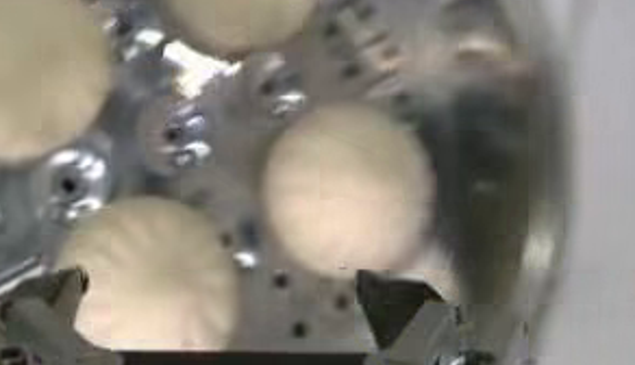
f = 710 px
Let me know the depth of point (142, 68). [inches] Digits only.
12.0
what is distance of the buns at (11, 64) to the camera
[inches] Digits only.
9.6
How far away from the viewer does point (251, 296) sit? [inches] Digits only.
12.5
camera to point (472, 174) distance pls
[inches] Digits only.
12.2
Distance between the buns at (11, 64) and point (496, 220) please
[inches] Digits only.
7.7
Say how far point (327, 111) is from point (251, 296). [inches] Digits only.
3.4
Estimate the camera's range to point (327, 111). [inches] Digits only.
12.1
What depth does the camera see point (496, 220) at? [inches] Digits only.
11.7
